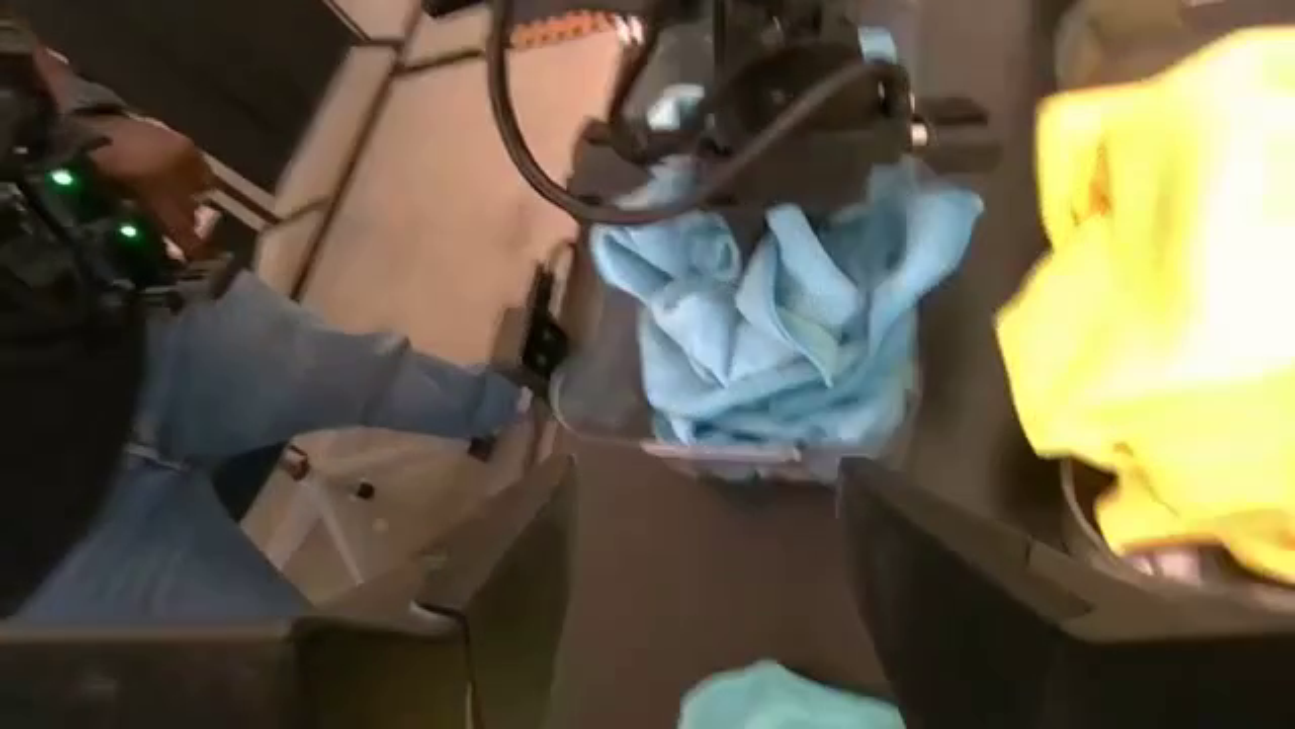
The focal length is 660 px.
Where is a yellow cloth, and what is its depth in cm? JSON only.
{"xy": [1148, 316], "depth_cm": 20.4}
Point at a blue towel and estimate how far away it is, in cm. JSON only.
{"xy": [757, 697], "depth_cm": 28.4}
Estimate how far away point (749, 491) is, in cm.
37.5
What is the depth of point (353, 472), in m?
1.544
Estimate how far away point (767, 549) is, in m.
0.357
